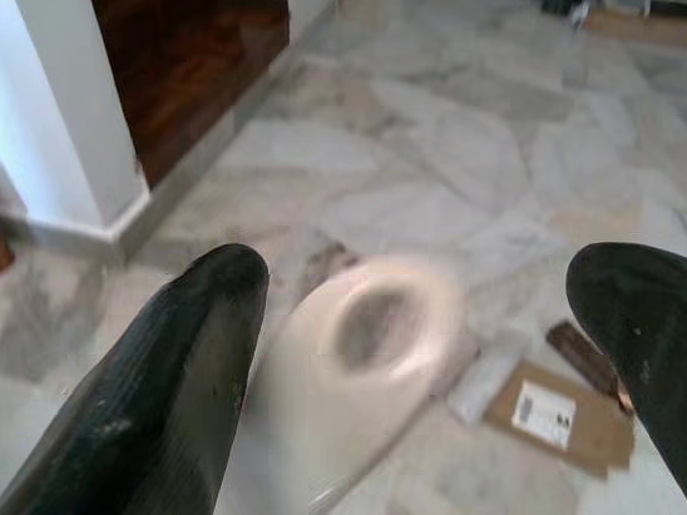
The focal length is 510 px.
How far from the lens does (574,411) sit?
92.7 cm

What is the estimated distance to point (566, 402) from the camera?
93.7cm

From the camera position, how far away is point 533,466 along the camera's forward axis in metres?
0.86

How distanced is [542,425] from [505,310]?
0.26 m

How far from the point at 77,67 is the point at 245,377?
0.97m

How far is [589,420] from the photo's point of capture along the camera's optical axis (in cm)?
91.7

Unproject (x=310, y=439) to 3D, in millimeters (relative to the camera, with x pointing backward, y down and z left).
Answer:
(-86, 31, 6)

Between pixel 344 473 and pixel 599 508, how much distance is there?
932 mm

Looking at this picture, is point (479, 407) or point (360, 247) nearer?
point (479, 407)

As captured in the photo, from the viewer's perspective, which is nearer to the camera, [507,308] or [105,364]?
[105,364]

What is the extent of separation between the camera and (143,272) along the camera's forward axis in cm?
110.2

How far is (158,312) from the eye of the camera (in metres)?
0.07

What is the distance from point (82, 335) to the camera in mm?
983

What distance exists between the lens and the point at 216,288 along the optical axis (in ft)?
0.25

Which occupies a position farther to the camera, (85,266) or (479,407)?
(85,266)

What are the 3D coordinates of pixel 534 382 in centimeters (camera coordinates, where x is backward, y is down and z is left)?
(-96.0, 24.1, -36.8)

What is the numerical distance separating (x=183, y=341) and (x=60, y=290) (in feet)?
3.76
